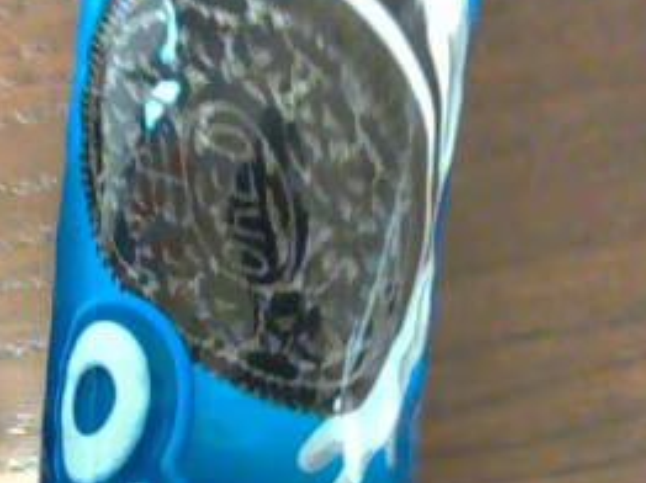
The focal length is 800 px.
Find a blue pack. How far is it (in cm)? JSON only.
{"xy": [279, 6], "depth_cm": 7.1}
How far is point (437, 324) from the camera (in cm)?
11.4
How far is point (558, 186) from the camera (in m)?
0.112
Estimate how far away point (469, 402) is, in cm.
11.5
